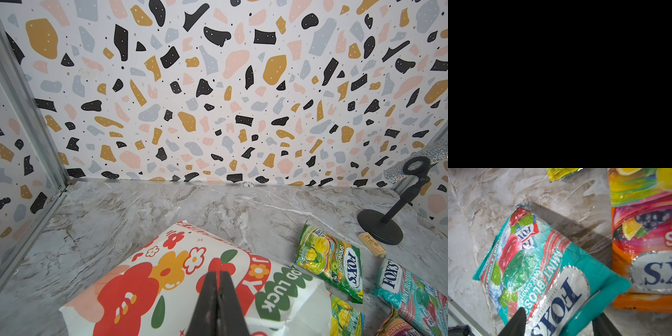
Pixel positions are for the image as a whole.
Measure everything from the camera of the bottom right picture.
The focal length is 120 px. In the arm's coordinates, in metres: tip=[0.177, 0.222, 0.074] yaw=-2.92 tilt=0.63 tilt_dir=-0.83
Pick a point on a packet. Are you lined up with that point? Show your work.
Packet: at (539, 269)
Going straight down, the gripper lands at: (557, 313)
Gap right in the image: about -0.019 m
Gap up in the image: about 0.032 m
Image right, in the arm's axes = (cos(yaw), sin(yaw)) = (cos(-2.92), sin(-2.92)) = (-0.976, -0.220)
Image up, in the arm's axes = (-sin(yaw), cos(yaw)) = (0.220, -0.976)
Move = gap right * image right + gap up * image up = -0.019 * (-0.976, -0.220) + 0.032 * (0.220, -0.976) = (0.026, -0.027) m
New position = tip + move = (0.177, 0.222) + (0.026, -0.027) = (0.203, 0.195) m
Length of the move = sqrt(0.026^2 + (-0.027)^2) = 0.037 m
Lined up (within 0.02 m)? 0.037 >= 0.02, so no
